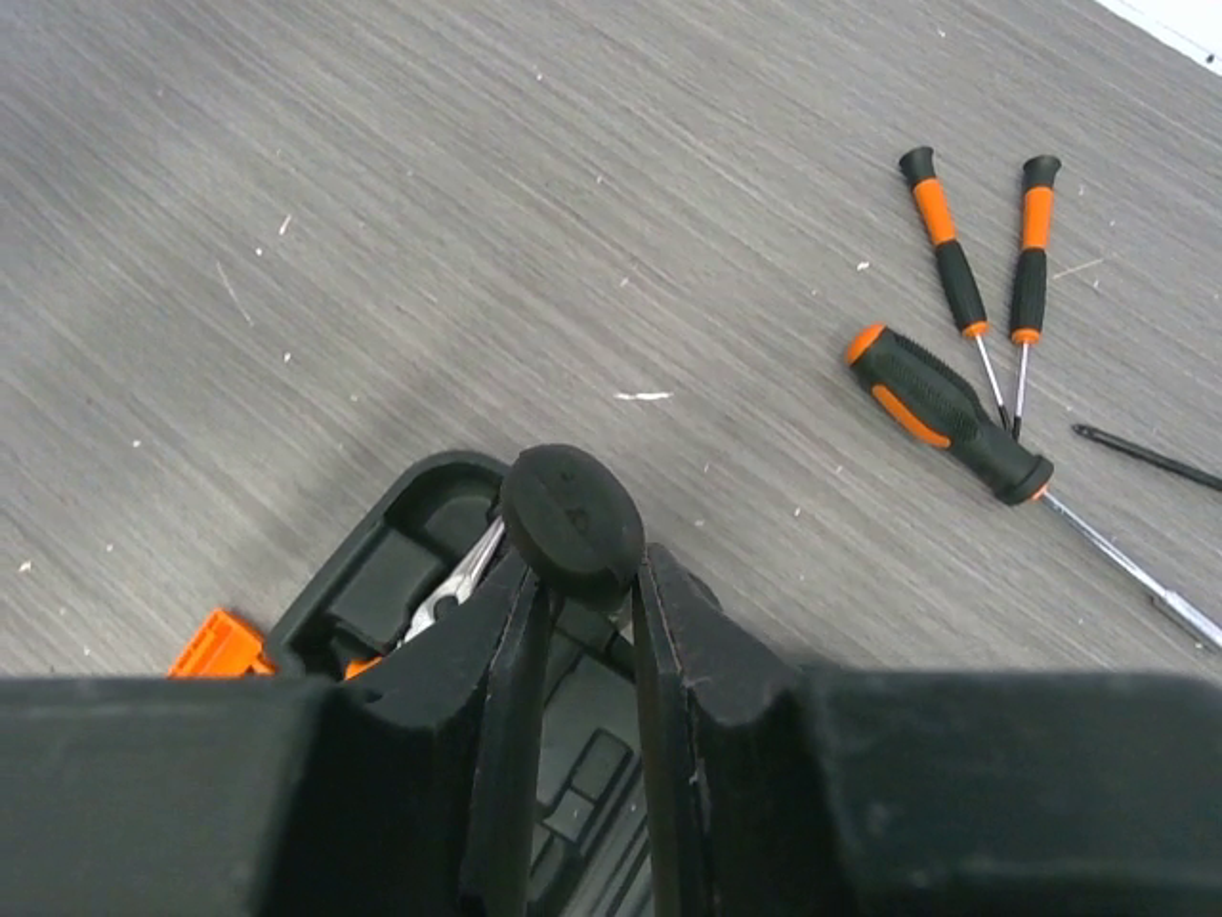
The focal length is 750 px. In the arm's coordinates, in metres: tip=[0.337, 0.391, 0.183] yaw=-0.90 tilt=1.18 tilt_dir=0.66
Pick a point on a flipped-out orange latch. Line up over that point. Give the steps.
Flipped-out orange latch: pixel (226, 648)
Going straight down, the gripper lands at: (589, 557)
Gap right in the picture ≈ -0.142 m
Gap up in the picture ≈ -0.006 m
Picture right, in the arm's axes = (cos(yaw), sin(yaw)) = (cos(-0.90), sin(-0.90)) = (0.622, -0.783)
Picture up, in the arm's axes = (-sin(yaw), cos(yaw)) = (0.783, 0.622)
Move = gap right × picture right + gap up × picture up = -0.142 × (0.622, -0.783) + (-0.006) × (0.783, 0.622) = (-0.093, 0.107) m
Goal = tip + move = (0.337, 0.391) + (-0.093, 0.107) = (0.244, 0.498) m
Length of the move = √((-0.093)² + 0.107²) = 0.142 m
Lined up to begin with (within 0.02 m)? 0.142 ≥ 0.02, so no
